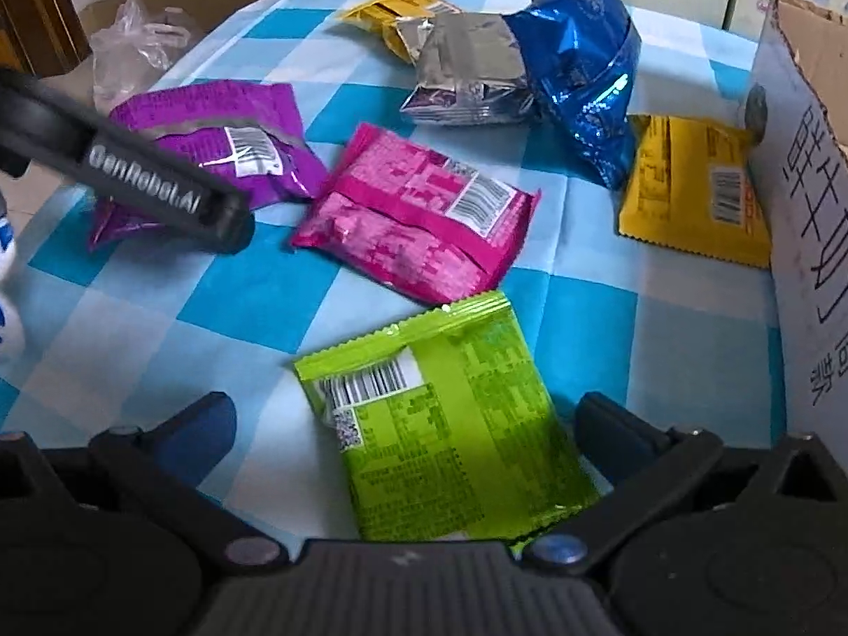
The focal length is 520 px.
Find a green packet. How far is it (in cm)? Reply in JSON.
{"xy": [454, 420], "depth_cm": 12.9}
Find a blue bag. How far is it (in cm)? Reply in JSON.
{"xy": [587, 49], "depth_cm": 17.2}
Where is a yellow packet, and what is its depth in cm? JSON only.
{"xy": [391, 10], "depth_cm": 29.6}
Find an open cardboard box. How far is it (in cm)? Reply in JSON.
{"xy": [832, 224], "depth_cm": 12.4}
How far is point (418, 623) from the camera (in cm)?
4.4
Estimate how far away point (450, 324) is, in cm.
15.0
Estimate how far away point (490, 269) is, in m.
0.178
